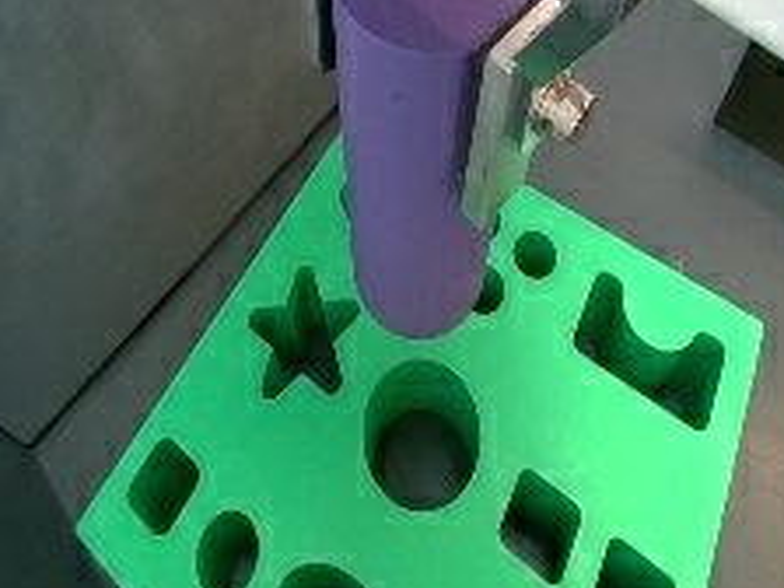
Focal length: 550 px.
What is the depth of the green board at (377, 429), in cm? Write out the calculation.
Real size ≈ 24.5 cm
Endpoints: (174, 384), (721, 506)
Size in pixels = sqrt((721 - 174)^2 + (506 - 384)^2) = 560 px
Depth = focal length * real size / size in pixels = 550 * 24.5 / 560 = 24.1 cm
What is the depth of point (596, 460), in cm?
23.5
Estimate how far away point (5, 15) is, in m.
0.29
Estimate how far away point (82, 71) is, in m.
0.32
